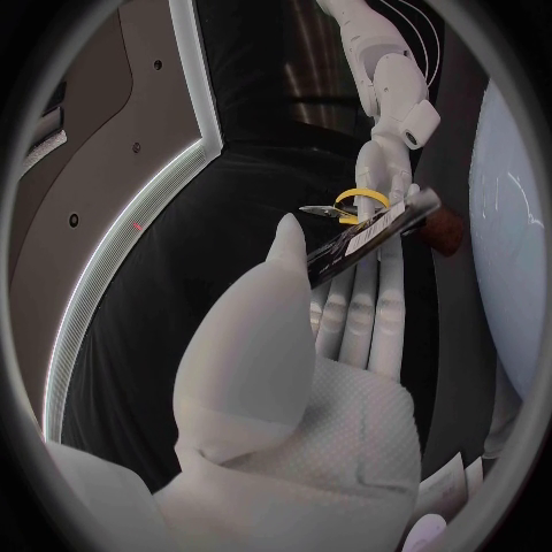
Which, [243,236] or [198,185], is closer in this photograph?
[243,236]

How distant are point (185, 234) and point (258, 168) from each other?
669 mm

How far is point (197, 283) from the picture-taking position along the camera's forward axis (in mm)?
693

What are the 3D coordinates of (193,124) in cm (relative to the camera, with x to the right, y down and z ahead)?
(-69.9, -100.6, 95.6)

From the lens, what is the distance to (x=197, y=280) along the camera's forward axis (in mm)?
700

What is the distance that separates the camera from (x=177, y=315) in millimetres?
625

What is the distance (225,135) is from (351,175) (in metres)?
1.187

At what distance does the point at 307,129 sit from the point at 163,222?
4.070ft

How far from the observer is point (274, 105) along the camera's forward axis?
0.968 meters

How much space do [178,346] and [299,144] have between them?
1.410 metres

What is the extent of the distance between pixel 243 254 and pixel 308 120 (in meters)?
1.020

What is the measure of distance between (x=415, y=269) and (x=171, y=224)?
147.4 centimetres

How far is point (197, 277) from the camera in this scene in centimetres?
70.6

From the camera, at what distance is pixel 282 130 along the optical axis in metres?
1.107

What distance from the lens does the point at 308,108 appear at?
926 millimetres

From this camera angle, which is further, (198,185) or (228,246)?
(198,185)

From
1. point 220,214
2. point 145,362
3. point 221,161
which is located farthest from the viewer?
point 221,161

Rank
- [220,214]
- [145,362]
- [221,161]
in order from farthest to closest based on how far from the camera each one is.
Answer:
[221,161]
[220,214]
[145,362]

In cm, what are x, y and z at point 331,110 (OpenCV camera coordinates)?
(40.1, -98.8, 88.1)

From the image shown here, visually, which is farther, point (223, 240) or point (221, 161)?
point (221, 161)

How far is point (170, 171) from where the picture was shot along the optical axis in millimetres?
950

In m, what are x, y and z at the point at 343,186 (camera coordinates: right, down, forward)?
(0.421, -0.461, 0.898)

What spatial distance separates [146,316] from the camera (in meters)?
0.625
